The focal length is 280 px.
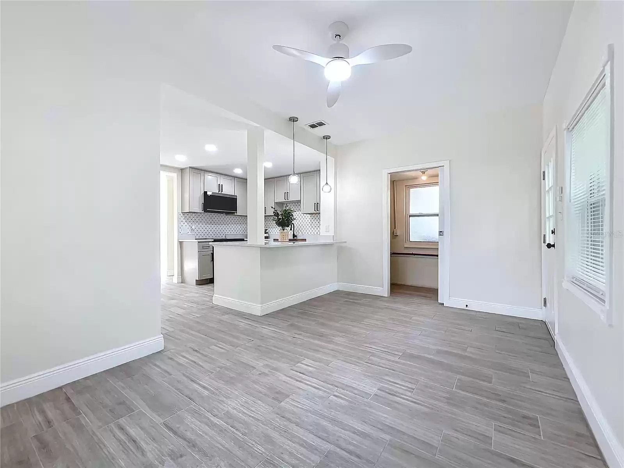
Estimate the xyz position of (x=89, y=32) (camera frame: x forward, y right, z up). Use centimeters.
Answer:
(213, -166, 151)

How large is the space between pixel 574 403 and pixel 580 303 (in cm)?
61

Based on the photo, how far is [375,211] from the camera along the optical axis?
15.7ft

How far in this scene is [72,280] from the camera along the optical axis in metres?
2.06

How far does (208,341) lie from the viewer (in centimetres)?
278

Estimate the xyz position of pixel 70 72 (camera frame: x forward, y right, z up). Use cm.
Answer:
(204, -173, 115)

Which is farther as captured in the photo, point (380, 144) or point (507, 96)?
point (380, 144)

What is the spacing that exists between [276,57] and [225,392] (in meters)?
2.76

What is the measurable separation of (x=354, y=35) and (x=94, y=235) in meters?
2.58

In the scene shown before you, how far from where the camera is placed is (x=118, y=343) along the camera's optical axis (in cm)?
230

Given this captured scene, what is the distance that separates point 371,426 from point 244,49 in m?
2.95

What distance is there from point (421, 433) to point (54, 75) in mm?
3222

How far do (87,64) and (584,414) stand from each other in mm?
3987

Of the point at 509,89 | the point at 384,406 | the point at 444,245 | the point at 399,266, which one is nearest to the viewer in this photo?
the point at 384,406

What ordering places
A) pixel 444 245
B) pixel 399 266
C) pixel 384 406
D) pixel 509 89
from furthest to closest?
pixel 399 266, pixel 444 245, pixel 509 89, pixel 384 406

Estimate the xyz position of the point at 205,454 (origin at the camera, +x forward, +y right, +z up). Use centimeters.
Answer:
(137, -51, -106)

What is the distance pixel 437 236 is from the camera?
5.97 metres

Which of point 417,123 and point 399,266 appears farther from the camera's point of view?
point 399,266

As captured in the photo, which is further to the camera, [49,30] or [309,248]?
[309,248]

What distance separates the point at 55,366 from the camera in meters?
1.97

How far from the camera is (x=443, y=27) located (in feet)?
7.24

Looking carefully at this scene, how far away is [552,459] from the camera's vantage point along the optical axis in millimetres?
1324

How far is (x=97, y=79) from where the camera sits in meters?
2.17
